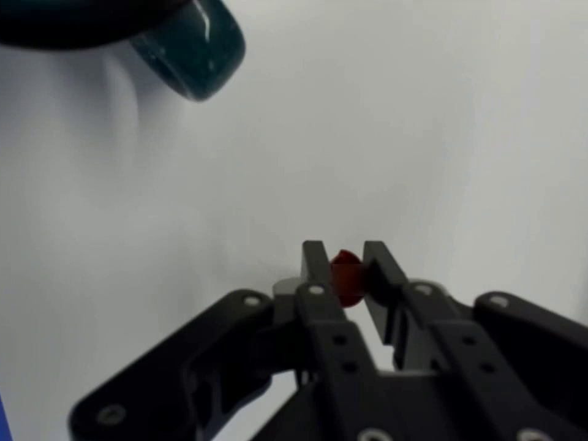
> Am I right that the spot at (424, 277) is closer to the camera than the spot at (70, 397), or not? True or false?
false
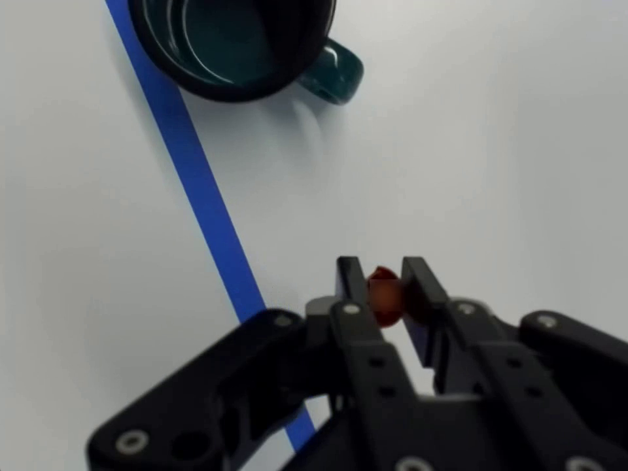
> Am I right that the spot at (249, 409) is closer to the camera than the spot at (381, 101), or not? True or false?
true
